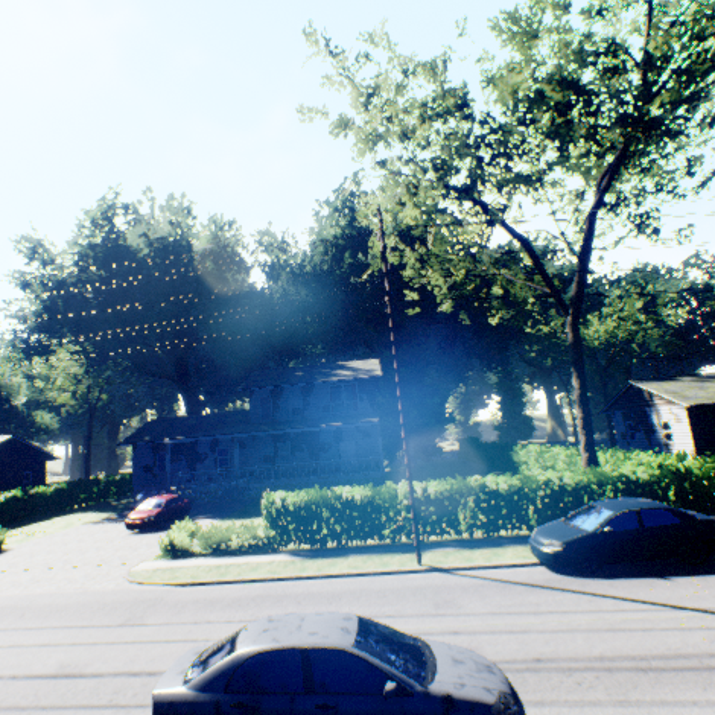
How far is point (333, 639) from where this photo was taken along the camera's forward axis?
259 inches

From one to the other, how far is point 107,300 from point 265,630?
156 ft

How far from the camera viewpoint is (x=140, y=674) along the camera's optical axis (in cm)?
934

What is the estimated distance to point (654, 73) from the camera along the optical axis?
62.3ft

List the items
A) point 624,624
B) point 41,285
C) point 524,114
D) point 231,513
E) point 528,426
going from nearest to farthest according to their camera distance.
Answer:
1. point 624,624
2. point 524,114
3. point 231,513
4. point 41,285
5. point 528,426

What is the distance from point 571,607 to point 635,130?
1774 centimetres

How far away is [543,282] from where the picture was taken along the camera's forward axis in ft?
72.1

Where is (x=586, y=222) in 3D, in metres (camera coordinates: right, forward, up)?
(9.47, 21.13, 5.65)

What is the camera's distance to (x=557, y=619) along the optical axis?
36.0 feet

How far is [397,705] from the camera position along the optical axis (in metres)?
6.09

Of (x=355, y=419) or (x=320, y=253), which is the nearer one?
(x=355, y=419)

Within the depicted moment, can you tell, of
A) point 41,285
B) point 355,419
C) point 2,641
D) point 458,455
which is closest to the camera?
point 2,641

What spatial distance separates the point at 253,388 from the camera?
38.0 m

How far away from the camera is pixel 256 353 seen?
53.5m

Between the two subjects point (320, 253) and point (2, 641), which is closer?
point (2, 641)

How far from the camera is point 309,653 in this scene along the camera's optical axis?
21.1 ft

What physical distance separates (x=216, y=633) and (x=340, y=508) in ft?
26.5

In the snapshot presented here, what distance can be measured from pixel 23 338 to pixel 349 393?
4319 cm

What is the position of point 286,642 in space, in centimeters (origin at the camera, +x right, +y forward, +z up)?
(-97, 654, -383)

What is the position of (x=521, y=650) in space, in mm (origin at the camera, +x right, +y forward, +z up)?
(3059, 9605, -5558)

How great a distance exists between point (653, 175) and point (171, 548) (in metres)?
28.9

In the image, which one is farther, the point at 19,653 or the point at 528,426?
the point at 528,426

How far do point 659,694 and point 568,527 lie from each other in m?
7.22
